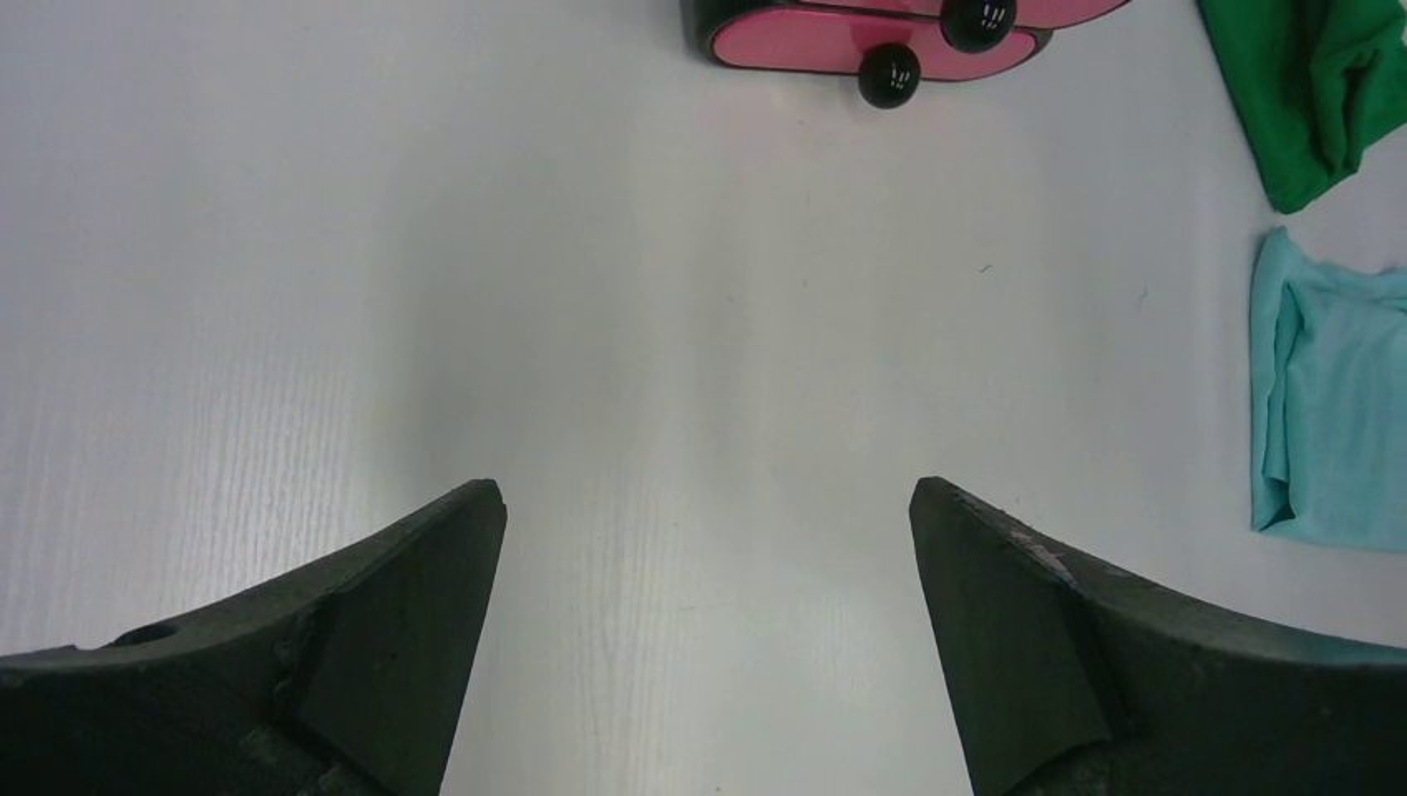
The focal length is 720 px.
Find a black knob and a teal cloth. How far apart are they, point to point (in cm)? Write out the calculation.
Black knob: at (891, 62), depth: about 33.4 cm
Teal cloth: at (1326, 310), depth: about 51.3 cm
Offset across the image: about 37.1 cm
Depth offset = 51.3 - 33.4 = 17.9 cm
Straight-line distance = sqrt(offset across the image^2 + depth offset^2) = sqrt(37.1^2 + 17.9^2) = 41.2 cm
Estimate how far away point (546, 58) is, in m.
0.314
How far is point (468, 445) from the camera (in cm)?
29.6
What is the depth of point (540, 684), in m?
0.305
